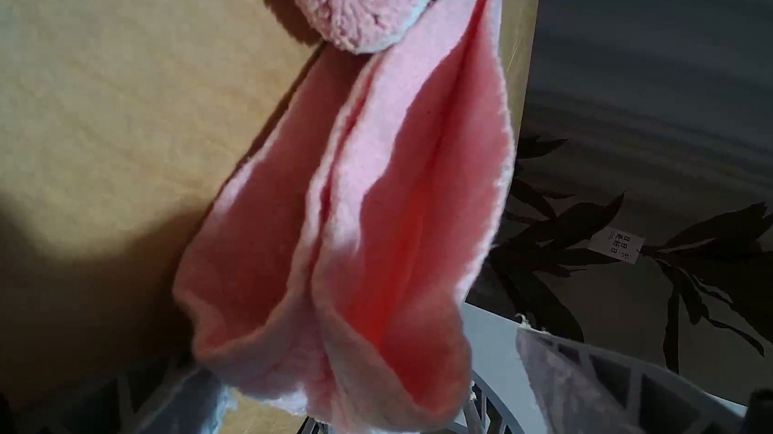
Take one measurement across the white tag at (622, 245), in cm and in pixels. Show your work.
Real size ≈ 12.1 cm
Endpoints: (593, 236), (639, 251)
Apparent size = √((639 − 593)² + (251 − 236)²) = 48 px
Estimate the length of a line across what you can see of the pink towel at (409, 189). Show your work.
Real size ≈ 6.1 cm
Endpoints: (250, 158), (501, 207)
Apparent size = √((501 − 250)² + (207 − 158)²) = 256 px
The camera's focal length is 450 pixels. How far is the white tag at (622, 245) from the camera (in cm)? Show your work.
Distance = focal length × real size / apparent size = 450 × 12.1 / 48 = 113.4 cm
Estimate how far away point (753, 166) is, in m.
1.02
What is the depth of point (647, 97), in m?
1.01
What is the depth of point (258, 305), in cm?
10.2
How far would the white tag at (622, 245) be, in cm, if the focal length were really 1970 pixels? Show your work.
Distance = focal length × real size / apparent size = 1970 × 12.1 / 48 = 496.6 cm
